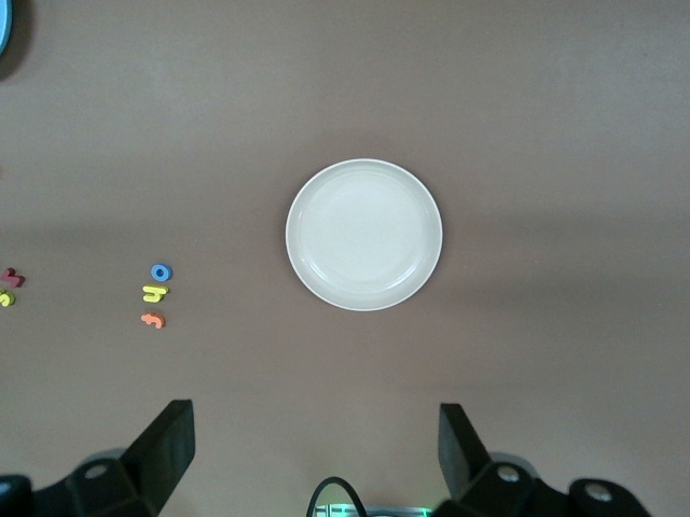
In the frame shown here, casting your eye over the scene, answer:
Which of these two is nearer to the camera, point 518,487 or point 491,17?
point 518,487

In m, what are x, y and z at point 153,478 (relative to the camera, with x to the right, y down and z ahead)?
(-0.056, 0.063, 0.119)

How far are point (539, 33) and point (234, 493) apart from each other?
2.633ft

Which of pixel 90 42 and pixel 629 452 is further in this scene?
pixel 629 452

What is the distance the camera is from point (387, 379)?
2.015ft

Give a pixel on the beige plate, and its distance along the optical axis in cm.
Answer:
(363, 235), 54.9 cm

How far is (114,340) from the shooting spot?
24.57 inches

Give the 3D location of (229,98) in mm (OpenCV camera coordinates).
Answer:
(-147, -200, 513)

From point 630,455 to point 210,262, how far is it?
0.686 meters

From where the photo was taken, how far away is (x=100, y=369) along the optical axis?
0.640 m

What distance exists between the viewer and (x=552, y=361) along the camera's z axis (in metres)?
0.590

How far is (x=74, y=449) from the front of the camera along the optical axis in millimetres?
689

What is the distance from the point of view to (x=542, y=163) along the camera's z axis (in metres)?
0.513

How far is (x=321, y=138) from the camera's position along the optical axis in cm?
52.1

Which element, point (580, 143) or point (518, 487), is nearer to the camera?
point (518, 487)

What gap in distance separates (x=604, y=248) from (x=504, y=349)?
18.8 centimetres

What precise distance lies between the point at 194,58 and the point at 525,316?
1.778 ft

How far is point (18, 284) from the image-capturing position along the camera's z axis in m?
0.602
